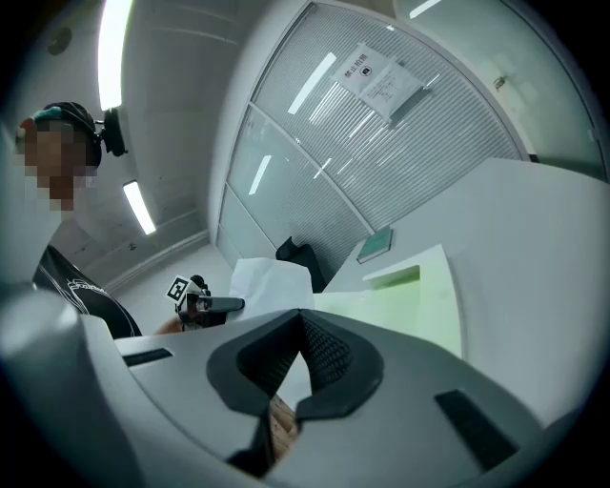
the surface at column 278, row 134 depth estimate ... 110 centimetres
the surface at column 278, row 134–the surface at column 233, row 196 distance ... 126 centimetres
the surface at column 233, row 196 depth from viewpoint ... 200 centimetres
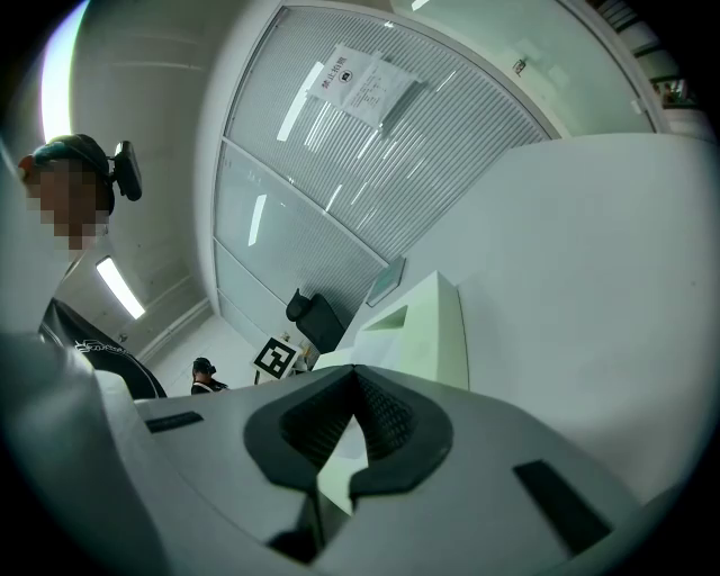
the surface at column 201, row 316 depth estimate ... 297 centimetres
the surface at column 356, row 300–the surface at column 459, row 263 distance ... 103 centimetres
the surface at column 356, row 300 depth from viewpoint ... 132 centimetres
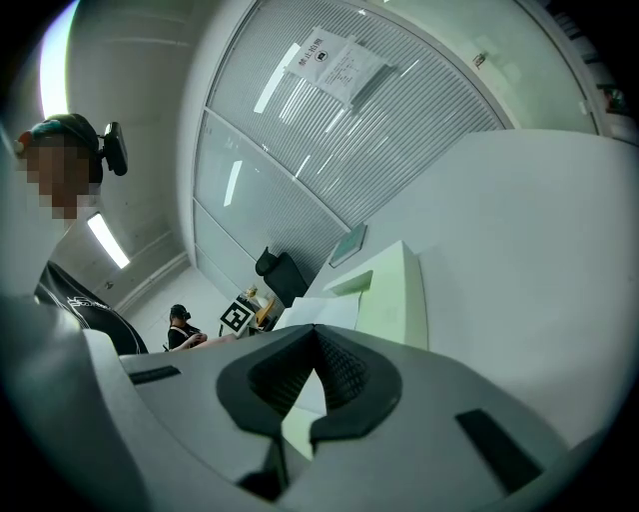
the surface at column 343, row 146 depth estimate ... 74 centimetres
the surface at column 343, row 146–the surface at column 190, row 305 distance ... 422 centimetres
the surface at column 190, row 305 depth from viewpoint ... 283 centimetres
